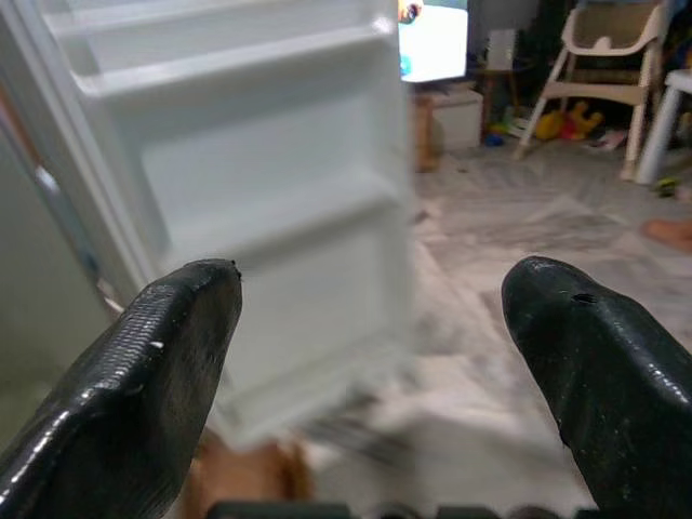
In camera coordinates, the point at column 586, row 456 has a depth of 7cm.
Along the depth axis, the point at column 516, row 418 lies beyond the point at column 378, row 55 by 44cm.
The point at column 56, row 23 is at a depth of 40cm.
